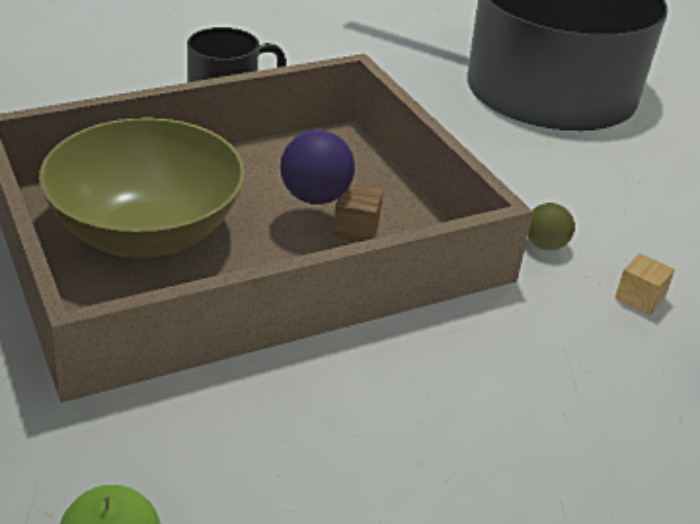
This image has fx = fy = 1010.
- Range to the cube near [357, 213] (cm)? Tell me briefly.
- It's roughly 89.0 cm from the lens.
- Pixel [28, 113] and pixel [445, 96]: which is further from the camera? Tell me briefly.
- My answer is pixel [445, 96].
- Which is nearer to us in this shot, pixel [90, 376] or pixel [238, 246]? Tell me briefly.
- It's pixel [90, 376].
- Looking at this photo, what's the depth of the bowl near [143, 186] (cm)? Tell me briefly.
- It's 93.1 cm away.
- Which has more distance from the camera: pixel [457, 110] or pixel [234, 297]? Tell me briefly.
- My answer is pixel [457, 110].
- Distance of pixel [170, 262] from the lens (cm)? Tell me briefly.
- It's about 86.4 cm away.
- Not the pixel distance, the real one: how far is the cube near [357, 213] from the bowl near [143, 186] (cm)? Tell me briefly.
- It's about 20.7 cm.
